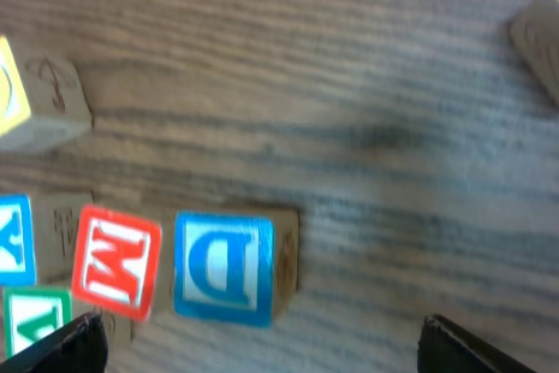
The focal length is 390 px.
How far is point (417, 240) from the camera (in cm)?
12.2
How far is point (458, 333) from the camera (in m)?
0.079
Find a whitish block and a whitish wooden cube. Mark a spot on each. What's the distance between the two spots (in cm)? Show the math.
Whitish block: pixel (21, 224), depth ~ 13.1 cm
Whitish wooden cube: pixel (16, 83), depth ~ 13.1 cm
Gap in the image plane ~ 4.8 cm
Depth gap = 13.1 - 13.1 = 0.0 cm
Distance = sqrt(gap in the image plane**2 + depth gap**2) = sqrt(4.8**2 + 0.0**2) = 4.8 cm
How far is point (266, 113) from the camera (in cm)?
13.6
